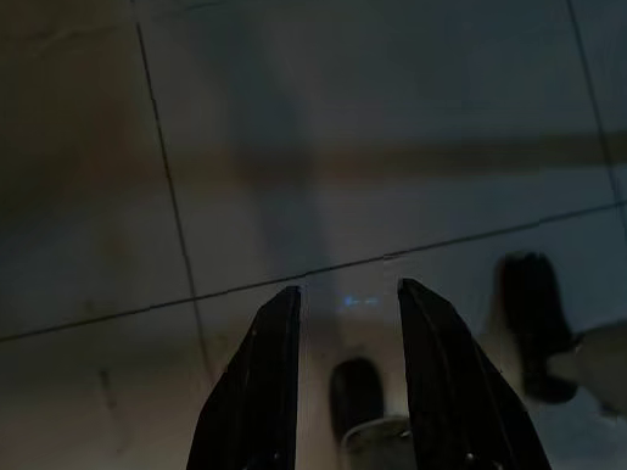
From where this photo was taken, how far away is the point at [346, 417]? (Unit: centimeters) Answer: 63.8 cm.
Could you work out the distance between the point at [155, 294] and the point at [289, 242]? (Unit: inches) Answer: 7.4 in.
